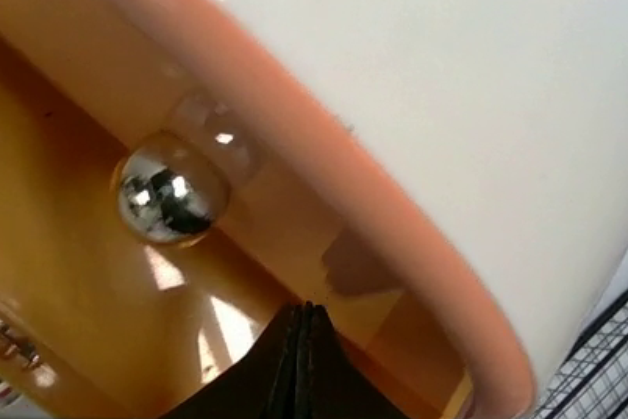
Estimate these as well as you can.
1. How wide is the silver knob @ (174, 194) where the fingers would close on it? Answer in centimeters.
About 2.0 centimeters.
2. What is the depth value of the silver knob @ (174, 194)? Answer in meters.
About 0.116 meters from the camera.
